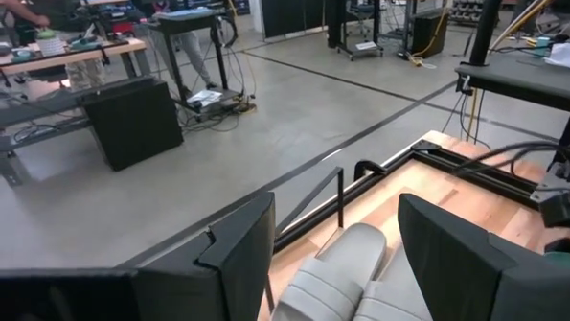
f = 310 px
<question>I need the approach-axis distance from the fingertips to the slide @ [322, 293]. Measure in inches. Tell me briefly.</question>
<answer>Still 8.7 inches.</answer>
<question>Vertically, in the gripper's view, how far is the slide @ [322, 293] from the jaws' center line? Measure in inches. Tell me briefly.</question>
<answer>Should be 10.1 inches down.</answer>
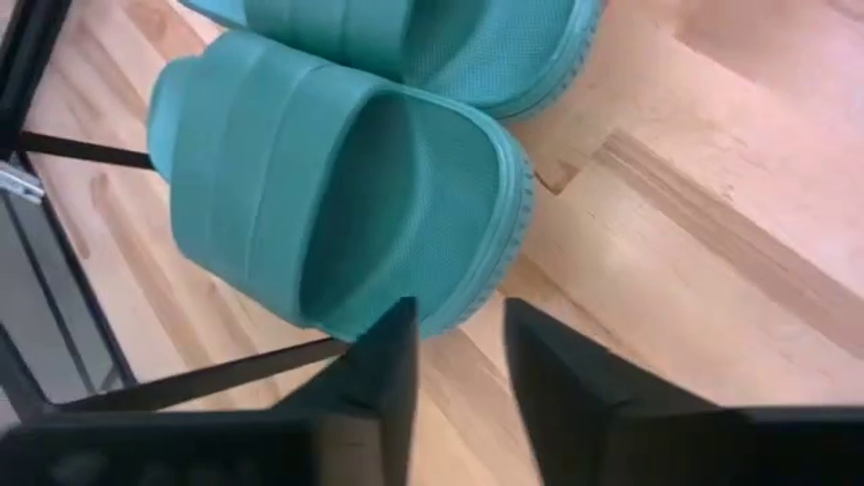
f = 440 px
<question>I need the approach-axis distance from the fingertips to the wide strap @ [274, 103]. Measure in inches. Tell me briefly.</question>
<answer>Still 2.2 inches.</answer>
<question>Vertically, in the gripper's view, how far is the wide strap @ [274, 103] from the jaws' center line? Measure in inches. Tell me briefly.</question>
<answer>Should be 1.9 inches up.</answer>
